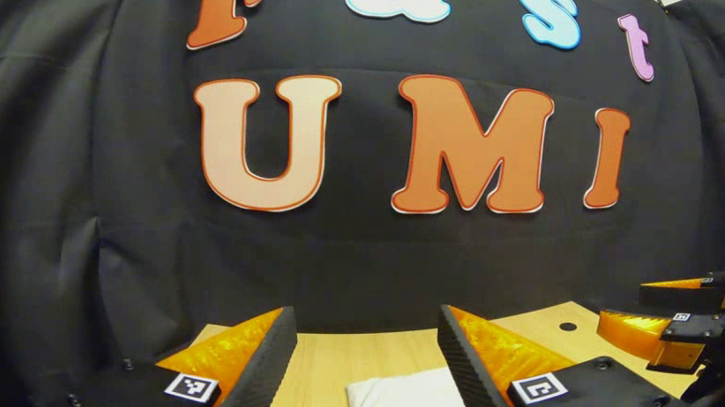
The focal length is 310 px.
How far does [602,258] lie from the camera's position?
1.791 feet

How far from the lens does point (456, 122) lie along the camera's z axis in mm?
469

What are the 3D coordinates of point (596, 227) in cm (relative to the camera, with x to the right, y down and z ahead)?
(53.2, 7.5, 53.2)

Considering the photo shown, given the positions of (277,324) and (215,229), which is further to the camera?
(215,229)

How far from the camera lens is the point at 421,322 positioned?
1.954 feet

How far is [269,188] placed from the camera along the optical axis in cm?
50.4

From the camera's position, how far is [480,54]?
1.417 ft

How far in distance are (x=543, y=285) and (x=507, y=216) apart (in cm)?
22.5

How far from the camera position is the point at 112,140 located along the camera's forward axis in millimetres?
459

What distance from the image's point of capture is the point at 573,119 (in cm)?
47.0

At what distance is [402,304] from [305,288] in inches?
7.92

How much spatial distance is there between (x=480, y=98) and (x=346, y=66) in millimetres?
239

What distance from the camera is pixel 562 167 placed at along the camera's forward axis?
0.50 m

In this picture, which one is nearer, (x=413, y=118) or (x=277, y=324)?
(x=277, y=324)

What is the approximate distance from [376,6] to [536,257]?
0.64 meters

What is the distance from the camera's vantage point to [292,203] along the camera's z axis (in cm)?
51.3

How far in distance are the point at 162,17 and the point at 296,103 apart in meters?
0.40

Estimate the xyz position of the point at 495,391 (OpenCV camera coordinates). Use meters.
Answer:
(0.044, 0.074, 0.076)

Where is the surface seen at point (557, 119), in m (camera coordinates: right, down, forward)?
(0.380, -0.179, 0.470)

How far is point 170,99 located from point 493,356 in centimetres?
62.6
